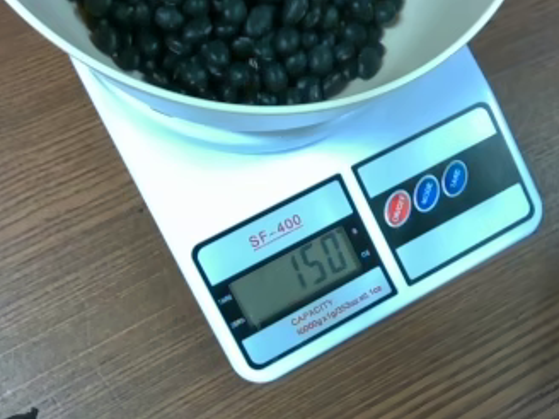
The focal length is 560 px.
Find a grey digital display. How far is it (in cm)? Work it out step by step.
Position in the image: (319, 266)
Edges: (241, 307), (352, 247)
Size in the image = √((352 − 241)² + (307 − 247)²) = 126 px
Real size ≈ 5.1 cm
Depth = focal length × real size ÷ size in the image = 560 × 5.1 ÷ 126 = 22.7 cm
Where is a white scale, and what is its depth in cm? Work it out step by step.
Position in the image: (319, 232)
Edges: (161, 229), (475, 65)
Size in the image = √((475 − 161)² + (229 − 65)²) = 354 px
Real size ≈ 14.9 cm
Depth = focal length × real size ÷ size in the image = 560 × 14.9 ÷ 354 = 23.6 cm
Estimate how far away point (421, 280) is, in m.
0.23
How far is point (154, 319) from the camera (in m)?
0.23
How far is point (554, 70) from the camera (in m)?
0.27
